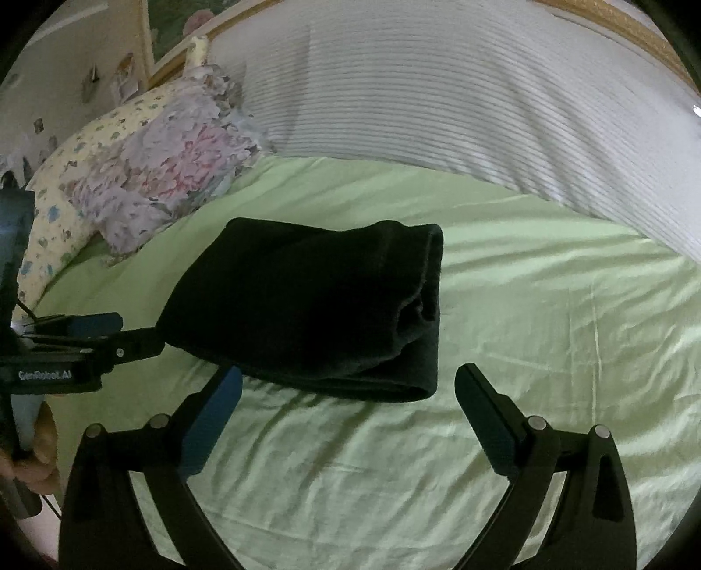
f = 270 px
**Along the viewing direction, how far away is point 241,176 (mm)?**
488mm

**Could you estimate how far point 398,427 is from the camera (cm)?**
18.3cm

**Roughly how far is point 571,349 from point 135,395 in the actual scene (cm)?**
44.6cm

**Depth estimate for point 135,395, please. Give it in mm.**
200mm

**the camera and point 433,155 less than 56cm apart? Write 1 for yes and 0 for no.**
1

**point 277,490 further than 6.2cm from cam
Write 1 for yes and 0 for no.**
1

